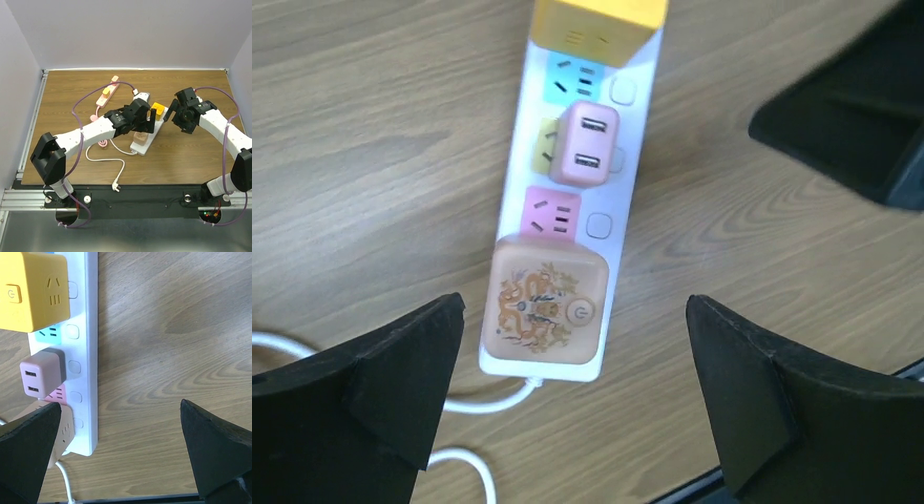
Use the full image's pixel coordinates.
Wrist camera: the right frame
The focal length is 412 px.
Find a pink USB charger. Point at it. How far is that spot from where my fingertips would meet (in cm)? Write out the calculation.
Where the fingertips would meet: pixel (574, 302), depth ≈ 14.9 cm
Pink USB charger: pixel (588, 144), depth ≈ 20.3 cm
Forward = object depth - fingertip depth = 20.3 - 14.9 = 5.4 cm
Right of the fingertips ≈ 0.4 cm
Down from the fingertips ≈ -7.2 cm
Straight-line distance = √(forward² + right² + down²) = √(5.4² + 0.4² + (-7.2)²) = 9.0 cm
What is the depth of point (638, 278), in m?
0.299
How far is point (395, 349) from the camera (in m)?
0.100
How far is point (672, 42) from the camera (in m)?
0.283
